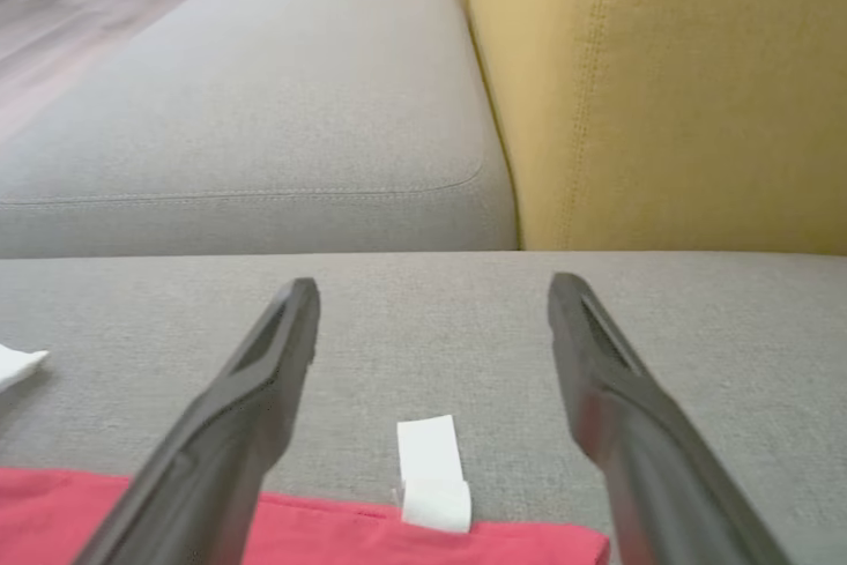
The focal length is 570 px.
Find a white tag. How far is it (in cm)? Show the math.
Location: (433, 485)
Edges: (400, 474), (463, 474)
Size in pixels = 463 − 400 = 63 px
True size ≈ 2.6 cm
Distance = focal length × true size / size in pixels = 570 × 2.6 / 63 = 23.5 cm
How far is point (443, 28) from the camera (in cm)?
89.2
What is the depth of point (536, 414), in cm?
26.3
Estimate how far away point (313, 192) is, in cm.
52.7
